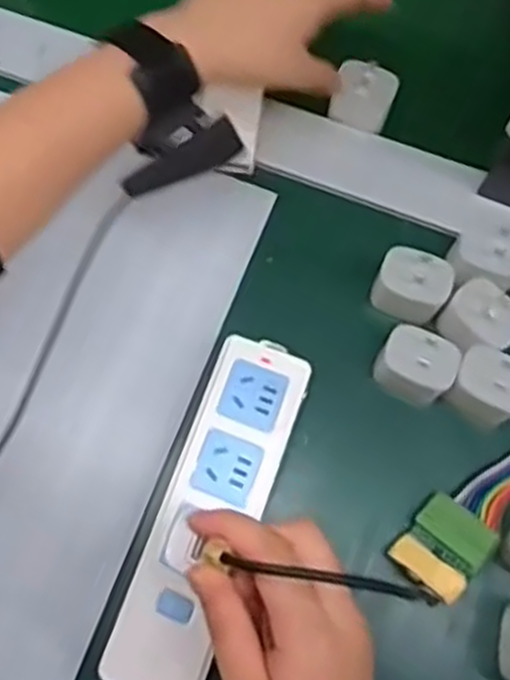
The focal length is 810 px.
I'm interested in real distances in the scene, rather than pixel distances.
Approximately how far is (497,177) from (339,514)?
238 millimetres

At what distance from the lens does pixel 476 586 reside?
0.488 meters

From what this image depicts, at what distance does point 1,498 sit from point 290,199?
0.255 m

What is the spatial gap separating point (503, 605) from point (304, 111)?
1.078 ft

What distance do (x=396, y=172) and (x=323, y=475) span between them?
20.9 cm

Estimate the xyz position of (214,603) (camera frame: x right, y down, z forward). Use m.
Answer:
(-0.019, 0.112, 0.384)

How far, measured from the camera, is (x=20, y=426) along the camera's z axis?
49.5 centimetres

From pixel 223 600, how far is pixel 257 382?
133 mm

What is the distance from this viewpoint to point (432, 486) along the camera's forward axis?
496 millimetres

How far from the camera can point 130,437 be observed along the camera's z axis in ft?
1.648

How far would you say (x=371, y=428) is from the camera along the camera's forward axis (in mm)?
511

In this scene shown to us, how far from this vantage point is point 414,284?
1.541 ft

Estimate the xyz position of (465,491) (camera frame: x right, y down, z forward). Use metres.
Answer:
(0.119, 0.082, 0.495)

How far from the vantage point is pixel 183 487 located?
1.532ft

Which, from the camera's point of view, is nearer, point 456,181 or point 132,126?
point 132,126

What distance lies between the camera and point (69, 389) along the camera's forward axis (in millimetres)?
505

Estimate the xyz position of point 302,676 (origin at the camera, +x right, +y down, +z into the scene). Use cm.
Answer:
(1.9, 14.0, 38.3)

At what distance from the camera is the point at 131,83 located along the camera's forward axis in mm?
392

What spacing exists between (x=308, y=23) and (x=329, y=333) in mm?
190
